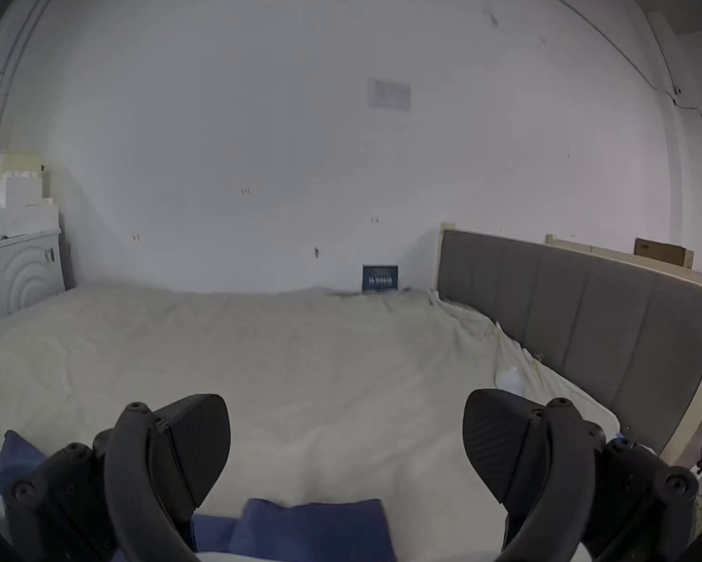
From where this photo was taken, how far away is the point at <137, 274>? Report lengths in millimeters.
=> 1105
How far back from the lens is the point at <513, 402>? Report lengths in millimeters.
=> 73
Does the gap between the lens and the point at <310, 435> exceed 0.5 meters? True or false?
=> False
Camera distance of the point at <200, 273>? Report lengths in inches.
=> 45.5
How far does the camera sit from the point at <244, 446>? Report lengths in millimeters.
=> 348
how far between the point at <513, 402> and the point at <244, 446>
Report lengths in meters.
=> 0.421
